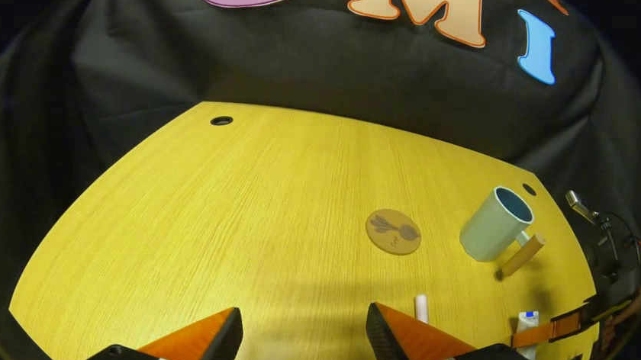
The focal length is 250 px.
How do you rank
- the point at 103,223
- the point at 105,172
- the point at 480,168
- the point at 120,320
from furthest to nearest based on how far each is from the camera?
the point at 480,168 > the point at 105,172 > the point at 103,223 > the point at 120,320

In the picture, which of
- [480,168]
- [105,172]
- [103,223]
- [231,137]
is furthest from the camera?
[480,168]

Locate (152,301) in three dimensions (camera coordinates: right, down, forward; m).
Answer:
(-0.172, 0.134, 0.175)

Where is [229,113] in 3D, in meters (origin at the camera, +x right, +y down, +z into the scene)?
(-0.230, -0.202, 0.580)

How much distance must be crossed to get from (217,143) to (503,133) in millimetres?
796

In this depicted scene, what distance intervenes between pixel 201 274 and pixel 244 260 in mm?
52

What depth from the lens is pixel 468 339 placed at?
183mm

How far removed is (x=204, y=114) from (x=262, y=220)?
0.433 metres

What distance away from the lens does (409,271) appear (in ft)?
0.865

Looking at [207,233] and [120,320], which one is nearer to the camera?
[120,320]

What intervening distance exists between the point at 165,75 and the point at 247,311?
0.689 meters

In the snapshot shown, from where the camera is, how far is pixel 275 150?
1.467ft

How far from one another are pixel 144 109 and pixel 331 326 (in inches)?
29.70

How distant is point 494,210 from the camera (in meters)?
0.257

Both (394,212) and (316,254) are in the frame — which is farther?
(394,212)

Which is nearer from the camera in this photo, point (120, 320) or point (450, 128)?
point (120, 320)

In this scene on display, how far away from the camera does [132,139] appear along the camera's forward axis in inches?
23.59

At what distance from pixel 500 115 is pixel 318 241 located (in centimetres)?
68.9

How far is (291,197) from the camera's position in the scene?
0.345 metres

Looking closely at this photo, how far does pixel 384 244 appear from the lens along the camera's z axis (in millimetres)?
293

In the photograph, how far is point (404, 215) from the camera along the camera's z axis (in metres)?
0.349

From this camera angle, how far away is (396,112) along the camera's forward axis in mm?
621

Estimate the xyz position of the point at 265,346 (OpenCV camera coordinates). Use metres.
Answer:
(-0.049, 0.167, 0.166)
